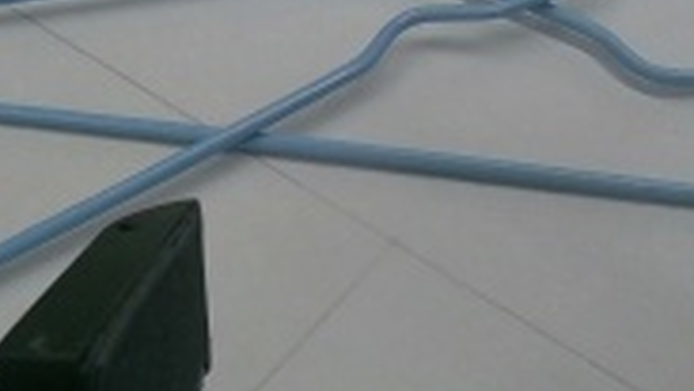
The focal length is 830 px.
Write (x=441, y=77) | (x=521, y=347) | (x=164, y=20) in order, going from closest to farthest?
(x=521, y=347), (x=441, y=77), (x=164, y=20)

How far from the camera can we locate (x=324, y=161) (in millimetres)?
198

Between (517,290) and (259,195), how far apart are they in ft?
0.207

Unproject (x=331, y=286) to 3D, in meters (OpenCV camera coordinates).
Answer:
(-0.003, 0.020, 0.177)

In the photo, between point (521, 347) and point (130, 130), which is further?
point (130, 130)

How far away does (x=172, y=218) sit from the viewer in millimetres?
93

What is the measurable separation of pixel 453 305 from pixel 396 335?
1.4 cm

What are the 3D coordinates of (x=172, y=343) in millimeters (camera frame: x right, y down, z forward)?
(-18, 15, 85)

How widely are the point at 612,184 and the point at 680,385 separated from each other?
50 mm

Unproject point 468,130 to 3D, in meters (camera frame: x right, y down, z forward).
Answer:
(0.030, -0.016, 0.202)

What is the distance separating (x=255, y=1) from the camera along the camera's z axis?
0.236 metres

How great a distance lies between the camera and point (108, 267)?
8.2 centimetres

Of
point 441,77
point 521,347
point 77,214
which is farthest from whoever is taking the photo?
point 441,77

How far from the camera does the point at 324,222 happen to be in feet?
0.615

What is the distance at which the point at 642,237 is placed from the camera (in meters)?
0.179

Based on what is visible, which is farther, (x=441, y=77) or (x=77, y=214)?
(x=441, y=77)

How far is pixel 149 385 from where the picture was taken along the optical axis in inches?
3.07

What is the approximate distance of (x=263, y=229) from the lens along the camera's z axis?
0.187 metres

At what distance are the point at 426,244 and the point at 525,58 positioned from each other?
0.065 m

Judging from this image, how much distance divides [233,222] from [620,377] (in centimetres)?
9.0

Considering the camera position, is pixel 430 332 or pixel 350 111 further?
pixel 350 111

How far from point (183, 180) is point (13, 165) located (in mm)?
43

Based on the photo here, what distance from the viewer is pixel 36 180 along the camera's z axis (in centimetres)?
20.1
